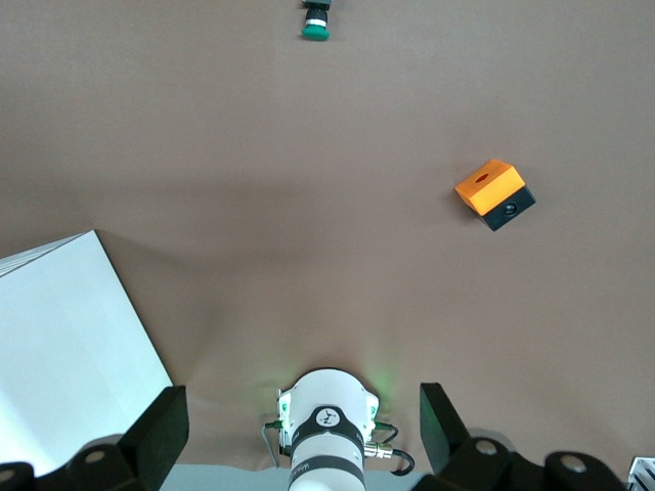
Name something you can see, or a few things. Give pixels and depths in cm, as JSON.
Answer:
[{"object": "white cabinet", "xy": [72, 339], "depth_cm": 53.5}]

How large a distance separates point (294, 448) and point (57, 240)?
51.8 cm

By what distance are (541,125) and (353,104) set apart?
0.926 feet

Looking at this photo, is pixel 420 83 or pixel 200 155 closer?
pixel 420 83

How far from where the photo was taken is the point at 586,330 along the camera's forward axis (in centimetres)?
70.6

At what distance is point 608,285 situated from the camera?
67.4 centimetres

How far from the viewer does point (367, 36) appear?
54.8 cm

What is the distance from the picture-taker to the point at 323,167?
0.611 m

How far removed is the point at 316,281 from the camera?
67.9 cm

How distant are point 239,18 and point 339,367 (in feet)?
1.945

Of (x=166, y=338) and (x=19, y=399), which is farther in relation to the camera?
(x=166, y=338)

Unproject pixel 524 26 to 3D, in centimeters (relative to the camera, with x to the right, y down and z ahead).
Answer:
(26.8, -30.5, 54.1)

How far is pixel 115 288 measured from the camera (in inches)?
25.87

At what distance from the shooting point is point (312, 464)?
0.562 meters

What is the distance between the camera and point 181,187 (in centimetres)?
62.4

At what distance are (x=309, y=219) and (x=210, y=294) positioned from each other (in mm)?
222

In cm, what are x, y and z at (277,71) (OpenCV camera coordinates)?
(-7.4, -25.2, 56.5)

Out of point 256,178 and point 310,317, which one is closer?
point 256,178
